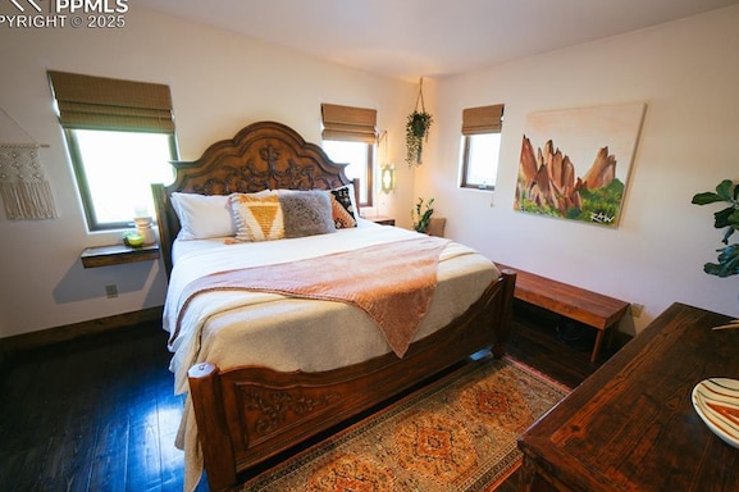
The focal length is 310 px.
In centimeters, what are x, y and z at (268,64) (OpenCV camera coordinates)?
(-95, -170, 301)

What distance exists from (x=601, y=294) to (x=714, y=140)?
4.27ft

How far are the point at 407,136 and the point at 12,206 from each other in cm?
373

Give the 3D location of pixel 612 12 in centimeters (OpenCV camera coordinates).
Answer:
(162, -155, 208)

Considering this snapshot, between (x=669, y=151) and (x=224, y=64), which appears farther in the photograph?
(x=224, y=64)

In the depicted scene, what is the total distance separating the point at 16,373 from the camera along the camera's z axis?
212 centimetres

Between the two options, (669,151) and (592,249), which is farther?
(592,249)

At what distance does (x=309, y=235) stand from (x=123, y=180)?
1.59 meters

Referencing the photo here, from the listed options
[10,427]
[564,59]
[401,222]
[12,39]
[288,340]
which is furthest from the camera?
[401,222]

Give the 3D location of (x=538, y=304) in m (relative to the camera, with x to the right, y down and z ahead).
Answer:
(1.46, 0.51, 2.63)

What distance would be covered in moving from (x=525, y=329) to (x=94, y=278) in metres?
3.67

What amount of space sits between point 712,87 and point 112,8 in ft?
13.5

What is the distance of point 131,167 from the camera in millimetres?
2664

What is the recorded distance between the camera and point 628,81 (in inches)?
93.5

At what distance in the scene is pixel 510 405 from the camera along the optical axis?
6.04ft

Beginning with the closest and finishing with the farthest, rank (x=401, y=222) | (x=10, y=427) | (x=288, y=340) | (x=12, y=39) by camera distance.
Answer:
(x=288, y=340), (x=10, y=427), (x=12, y=39), (x=401, y=222)

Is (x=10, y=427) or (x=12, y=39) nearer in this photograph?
(x=10, y=427)

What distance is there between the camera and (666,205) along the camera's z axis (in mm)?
2247

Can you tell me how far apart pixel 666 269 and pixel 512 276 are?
1.23 m

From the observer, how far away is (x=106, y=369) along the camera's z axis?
217 cm

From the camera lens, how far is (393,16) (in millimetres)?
2349

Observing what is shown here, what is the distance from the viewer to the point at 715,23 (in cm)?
197

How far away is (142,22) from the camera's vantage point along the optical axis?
2.44 metres
